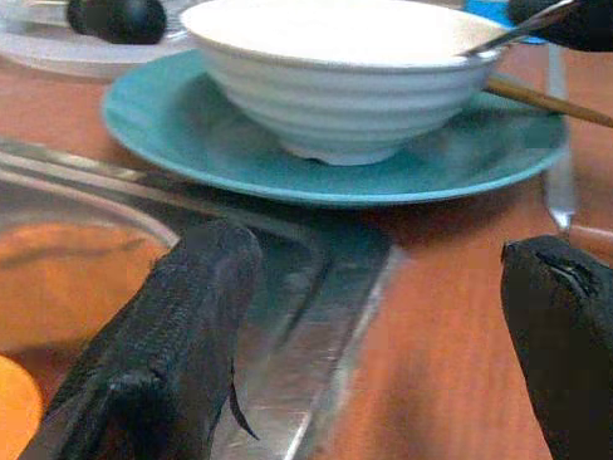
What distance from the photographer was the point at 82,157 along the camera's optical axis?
28.6 cm

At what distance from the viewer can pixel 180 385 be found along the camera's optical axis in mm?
62

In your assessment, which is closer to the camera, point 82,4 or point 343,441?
point 343,441

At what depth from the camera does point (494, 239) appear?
0.725ft

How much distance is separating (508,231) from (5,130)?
11.72 inches

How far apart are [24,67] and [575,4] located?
0.429 metres

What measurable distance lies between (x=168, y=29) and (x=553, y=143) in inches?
13.20

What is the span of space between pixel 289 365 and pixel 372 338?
3.2cm

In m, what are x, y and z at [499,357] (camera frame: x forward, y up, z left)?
(0.165, -0.042, -0.063)

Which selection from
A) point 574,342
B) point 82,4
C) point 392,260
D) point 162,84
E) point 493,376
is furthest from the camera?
point 82,4

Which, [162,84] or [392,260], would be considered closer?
[392,260]

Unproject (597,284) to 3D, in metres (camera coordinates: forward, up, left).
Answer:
(0.074, -0.008, -0.044)

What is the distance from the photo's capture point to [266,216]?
8.70 inches

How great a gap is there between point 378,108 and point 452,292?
0.079 m

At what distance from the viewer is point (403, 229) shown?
0.223 metres

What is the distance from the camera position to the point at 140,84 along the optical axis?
278 millimetres

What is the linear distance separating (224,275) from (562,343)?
53mm

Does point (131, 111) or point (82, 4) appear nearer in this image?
point (131, 111)

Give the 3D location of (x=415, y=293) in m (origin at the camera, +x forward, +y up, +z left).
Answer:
(0.191, -0.024, -0.041)

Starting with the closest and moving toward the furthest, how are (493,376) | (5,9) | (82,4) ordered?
(493,376)
(82,4)
(5,9)

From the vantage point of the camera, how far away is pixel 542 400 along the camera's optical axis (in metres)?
0.083

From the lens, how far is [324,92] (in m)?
0.195

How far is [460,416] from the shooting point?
0.483 feet
